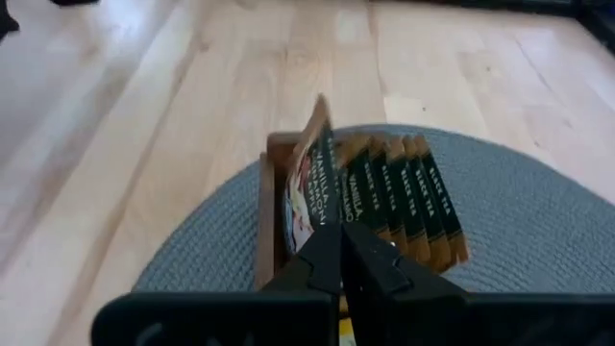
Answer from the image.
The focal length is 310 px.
1. How far is the surface at (404, 175) from me, looking through this camera?
a. 17.5 inches b. 11.7 inches c. 7.9 inches d. 5.3 inches
d.
2. the depth at the surface at (377, 96)?
a. 22.9 inches b. 16.3 inches c. 11.5 inches
c.
3. What distance separates the surface at (268, 115) from the camera?
a. 3.8 inches b. 10.5 inches c. 2.3 inches d. 6.3 inches
b.
4. camera to the surface at (29, 166) distance pls
a. 8.6 inches b. 13.5 inches c. 5.5 inches
a.
5. Out of the surface at (26, 154) and the surface at (465, 63), which is closer in?
a. the surface at (26, 154) b. the surface at (465, 63)
a.
6. camera to the surface at (88, 314) distance pls
a. 6.5 inches b. 11.1 inches
a.
